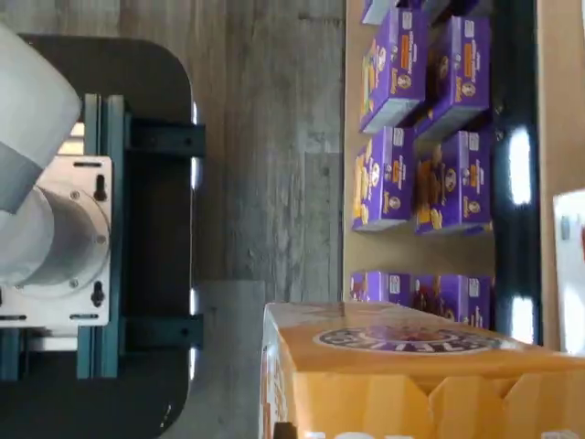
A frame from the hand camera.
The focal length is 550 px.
Which sits further from the lens, the surface at [85, 140] or the surface at [75, 25]?
=> Probably the surface at [75, 25].
Judge whether the surface at [452, 174] lies more than 70 inches away from the camera. Answer yes or no.
=> no
What's the distance from my viewpoint to the surface at [284, 170]? No need to be exact.
=> Approximately 42 inches.
Compute the norm of the vector from the surface at [257, 168] to the surface at [284, 170]. No need to be exact.
=> ~2 inches
Which of the surface at [415, 59] and the surface at [523, 197] is at the greater distance from the camera?
=> The surface at [415, 59] is further.
